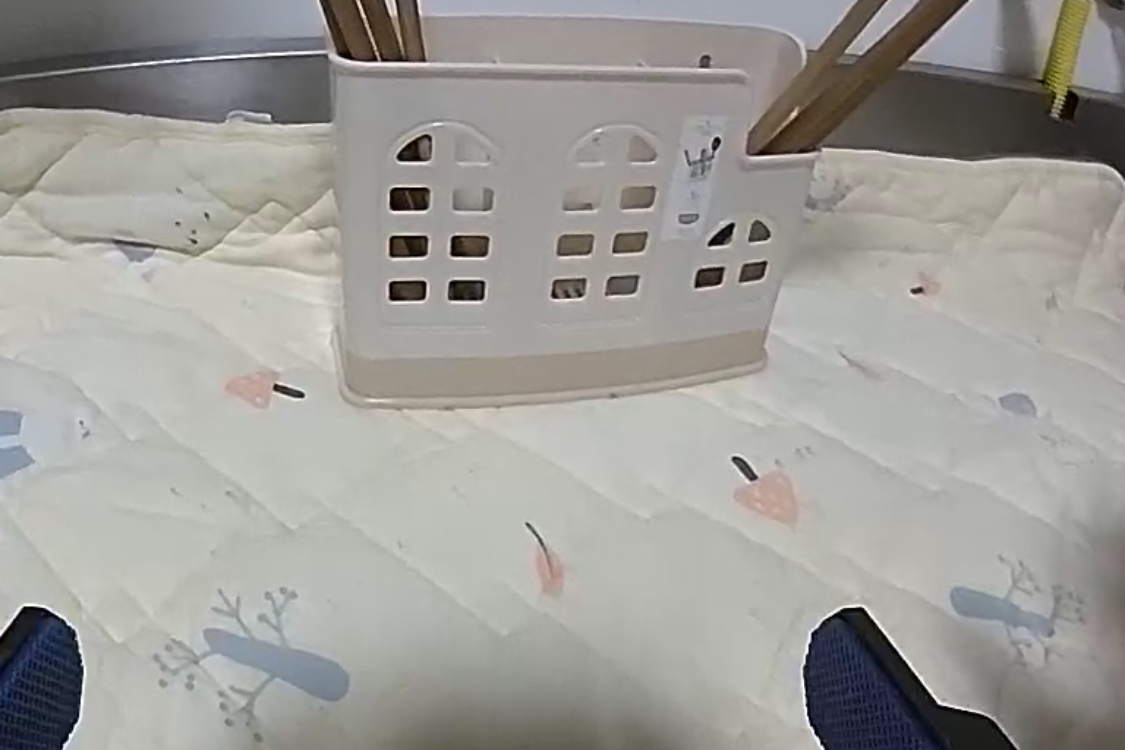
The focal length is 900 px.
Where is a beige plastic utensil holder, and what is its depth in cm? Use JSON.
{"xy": [560, 218], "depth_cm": 32.5}
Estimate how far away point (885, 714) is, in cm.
8.5
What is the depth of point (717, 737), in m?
0.242
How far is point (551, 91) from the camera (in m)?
0.292
